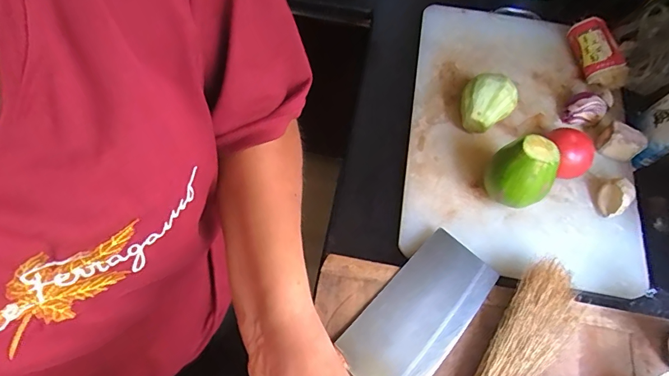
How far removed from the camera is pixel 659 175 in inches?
26.30

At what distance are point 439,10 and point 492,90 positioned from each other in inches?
10.62

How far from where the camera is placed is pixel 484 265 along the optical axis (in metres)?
0.58

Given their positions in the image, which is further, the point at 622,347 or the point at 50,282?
the point at 622,347

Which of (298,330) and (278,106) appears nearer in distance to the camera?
(298,330)

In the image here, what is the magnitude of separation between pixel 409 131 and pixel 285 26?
1.394ft

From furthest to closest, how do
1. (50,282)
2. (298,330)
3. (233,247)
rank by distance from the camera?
(233,247), (298,330), (50,282)

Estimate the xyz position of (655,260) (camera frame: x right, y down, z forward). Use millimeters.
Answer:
(478, 108, 646)

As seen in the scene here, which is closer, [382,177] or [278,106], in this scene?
[278,106]

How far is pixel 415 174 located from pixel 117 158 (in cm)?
50.6

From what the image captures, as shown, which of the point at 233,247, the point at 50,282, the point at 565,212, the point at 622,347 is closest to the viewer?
the point at 50,282

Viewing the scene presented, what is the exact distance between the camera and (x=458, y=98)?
71.2 centimetres

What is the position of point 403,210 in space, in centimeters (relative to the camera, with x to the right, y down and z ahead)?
(10.3, 3.3, 64.6)

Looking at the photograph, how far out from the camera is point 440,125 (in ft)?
2.31

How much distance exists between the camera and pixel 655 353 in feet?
1.77

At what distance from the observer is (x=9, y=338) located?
22.0cm

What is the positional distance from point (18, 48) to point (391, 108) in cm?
64.5

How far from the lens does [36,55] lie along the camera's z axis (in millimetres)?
177

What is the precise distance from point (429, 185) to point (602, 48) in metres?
0.42

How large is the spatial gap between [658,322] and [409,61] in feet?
1.83

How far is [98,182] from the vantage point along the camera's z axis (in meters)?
0.21

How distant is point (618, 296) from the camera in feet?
1.94

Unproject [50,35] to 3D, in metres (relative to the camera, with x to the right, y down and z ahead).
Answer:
(-0.116, -0.062, 0.177)
